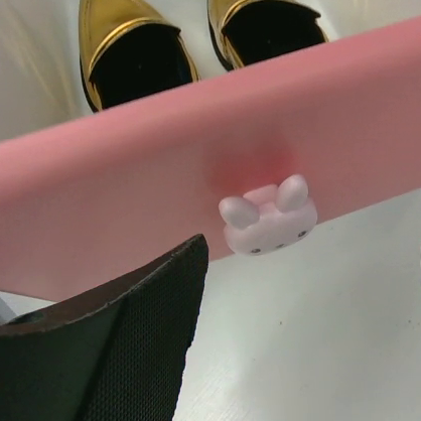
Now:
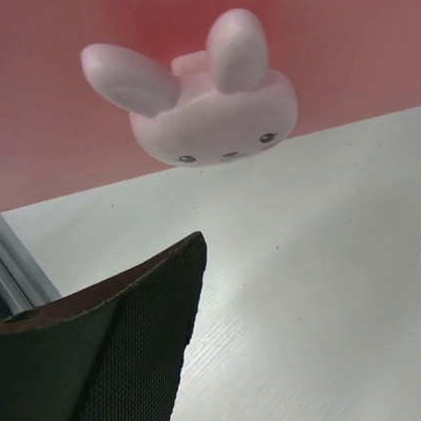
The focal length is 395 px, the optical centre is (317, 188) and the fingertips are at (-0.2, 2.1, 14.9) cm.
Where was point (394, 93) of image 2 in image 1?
[368, 192]
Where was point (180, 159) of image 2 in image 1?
[252, 251]
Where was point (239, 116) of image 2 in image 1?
[289, 223]
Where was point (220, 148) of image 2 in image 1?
[275, 242]
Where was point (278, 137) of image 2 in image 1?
[307, 232]
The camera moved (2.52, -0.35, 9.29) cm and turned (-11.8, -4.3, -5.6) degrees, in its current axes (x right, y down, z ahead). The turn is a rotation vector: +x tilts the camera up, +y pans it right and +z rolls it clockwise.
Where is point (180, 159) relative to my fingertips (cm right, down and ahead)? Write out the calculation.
Match in image 1: (252, 251)
Lens distortion: small
Without the rotation = (252, 251) rotated by (11.8, 4.3, 5.6) degrees = (281, 164)
Parallax in x = 281 - 180 = 101 px
Pixels from centre = 281 - 317 = -36 px
Depth = (focal length × move right - pixels from centre × move ahead) / parallax = (395 × 2.52 - (-36) × 9.29) / 101 = (995.4 - (-334.44)) / 101 = 1329.84 / 101 = 13.2 cm
Right of the camera = (x - centre x) × depth / focal length = (180 - 317) × 13.2 / 395 = -4.6 cm
Down from the camera = (y - centre y) × depth / focal length = (159 - 188) × 13.2 / 395 = -1.0 cm
From the fingertips = (right, down, depth) - fingertips = (-4.6, -1.0, 13.2) - (-0.2, 2.1, 14.9) = (-4.4, -3.1, -1.7) cm
Would closing now pinch that exact spot? no
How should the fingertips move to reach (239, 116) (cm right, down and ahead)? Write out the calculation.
Match in image 1: (289, 223)
Lens distortion: small
Without the rotation = (289, 223) rotated by (11.8, 4.3, 5.6) degrees = (319, 140)
Parallax in x = 319 - 239 = 80 px
Pixels from centre = 319 - 317 = 2 px
Depth = (focal length × move right - pixels from centre × move ahead) / parallax = (395 × 2.52 - 2 × 9.29) / 80 = (995.4 - 18.58) / 80 = 976.82 / 80 = 12.2 cm
Right of the camera = (x - centre x) × depth / focal length = (239 - 317) × 12.2 / 395 = -2.4 cm
Down from the camera = (y - centre y) × depth / focal length = (116 - 188) × 12.2 / 395 = -2.2 cm
From the fingertips = (right, down, depth) - fingertips = (-2.4, -2.2, 12.2) - (-0.2, 2.1, 14.9) = (-2.2, -4.3, -2.7) cm
Would closing now pinch that exact spot? no
